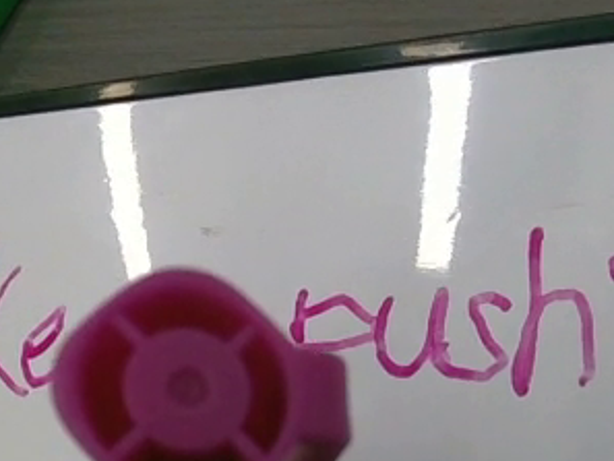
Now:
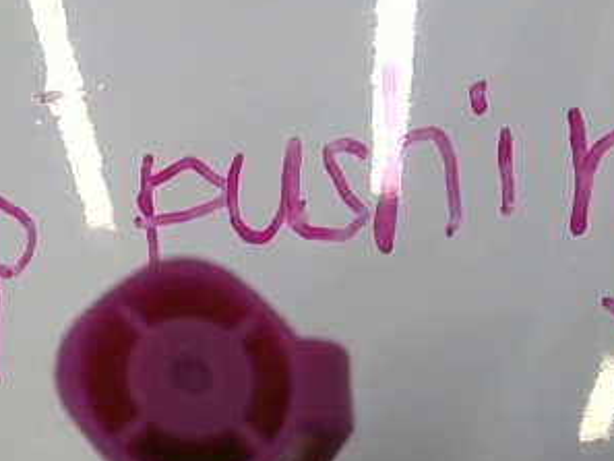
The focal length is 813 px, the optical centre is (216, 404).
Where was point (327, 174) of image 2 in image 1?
[471, 322]
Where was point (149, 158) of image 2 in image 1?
[304, 292]
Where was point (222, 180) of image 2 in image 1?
[371, 318]
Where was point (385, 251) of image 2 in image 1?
[521, 394]
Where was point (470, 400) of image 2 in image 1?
out of view
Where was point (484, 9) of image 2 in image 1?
out of view
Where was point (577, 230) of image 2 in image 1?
out of view
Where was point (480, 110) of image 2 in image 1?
out of view
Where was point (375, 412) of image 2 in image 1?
out of view
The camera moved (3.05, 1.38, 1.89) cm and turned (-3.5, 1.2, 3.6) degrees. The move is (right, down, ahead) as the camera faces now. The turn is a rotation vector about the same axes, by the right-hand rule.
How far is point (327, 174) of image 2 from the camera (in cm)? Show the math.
In image 1: (471, 322)
Lens distortion: small
With the camera's turn undone = (471, 322) rotated by (3.5, -1.2, -3.6) degrees = (447, 257)
Parallax in x = 447 − 327 = 120 px
Pixels from centre = 447 − 216 = 231 px
Depth = (focal length × move right − pixels from centre × move ahead) ÷ parallax = (813 × 3.05 − 231 × 1.89) ÷ 120 = (2479.65 − 436.59) ÷ 120 = 2043.06 ÷ 120 = 17.0 cm
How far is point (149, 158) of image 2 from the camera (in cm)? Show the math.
In image 1: (304, 292)
Lens distortion: small
With the camera's turn undone = (304, 292) rotated by (3.5, -1.2, -3.6) degrees = (279, 236)
Parallax in x = 279 − 149 = 130 px
Pixels from centre = 279 − 216 = 63 px
Depth = (focal length × move right − pixels from centre × move ahead) ÷ parallax = (813 × 3.05 − 63 × 1.89) ÷ 130 = (2479.65 − 119.07) ÷ 130 = 2360.58 ÷ 130 = 18.2 cm
